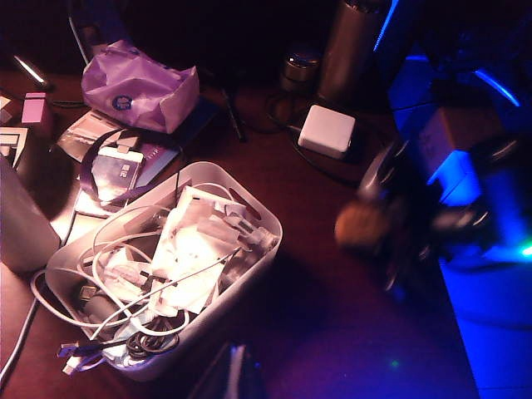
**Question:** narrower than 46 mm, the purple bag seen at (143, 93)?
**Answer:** no

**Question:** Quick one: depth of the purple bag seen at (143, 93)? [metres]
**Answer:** approx. 0.525 m

